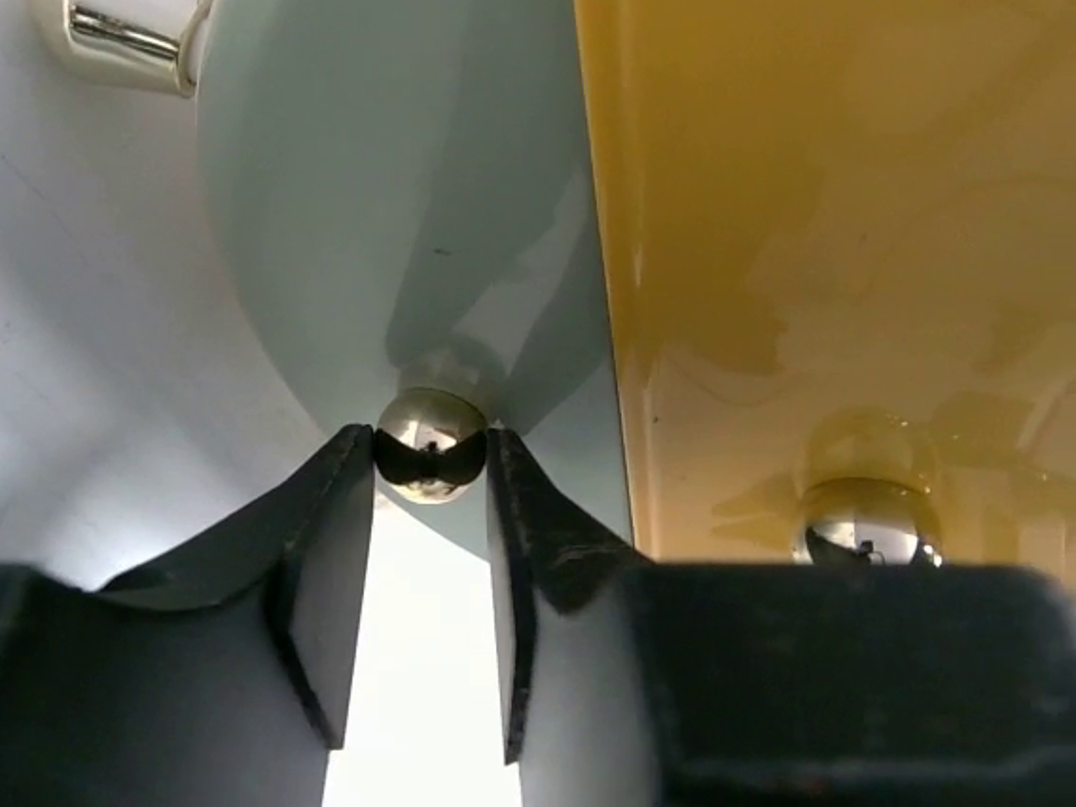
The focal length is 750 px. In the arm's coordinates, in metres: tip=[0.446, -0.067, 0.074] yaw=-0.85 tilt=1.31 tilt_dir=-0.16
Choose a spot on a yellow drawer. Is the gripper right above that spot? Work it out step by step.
Yellow drawer: at (813, 182)
Spot straight below the gripper: (428, 443)
Error right in the image ≈ -0.044 m, after correcting for the viewing angle (in raw pixels, the point is right of the landing spot)
Error up in the image ≈ 0.050 m
Image right, in the arm's axes = (cos(yaw), sin(yaw)) = (cos(-0.85), sin(-0.85)) = (0.660, -0.751)
Image up, in the arm's axes = (-sin(yaw), cos(yaw)) = (0.751, 0.660)
Move = error right × image right + error up × image up = -0.044 × (0.660, -0.751) + 0.050 × (0.751, 0.660) = (0.009, 0.066) m
New position = tip + move = (0.446, -0.067) + (0.009, 0.066) = (0.455, -0.001) m
Length of the move = √(0.009² + 0.066²) = 0.067 m
Lined up (within 0.02 m)? 0.067 ≥ 0.02, so no
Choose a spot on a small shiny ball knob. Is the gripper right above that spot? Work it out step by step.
Small shiny ball knob: at (429, 438)
Spot straight below the gripper: (428, 443)
Error right in the image ≈ -0.009 m
Error up in the image ≈ 0.004 m
Image right, in the arm's axes = (cos(yaw), sin(yaw)) = (cos(-0.85), sin(-0.85)) = (0.660, -0.751)
Image up, in the arm's axes = (-sin(yaw), cos(yaw)) = (0.751, 0.660)
Move = error right × image right + error up × image up = -0.009 × (0.660, -0.751) + 0.004 × (0.751, 0.660) = (-0.003, 0.009) m
New position = tip + move = (0.446, -0.067) + (-0.003, 0.009) = (0.443, -0.058) m
Length of the move = √((-0.003)² + 0.009²) = 0.009 m
Lined up (within 0.02 m)? 0.009 < 0.02, so yes
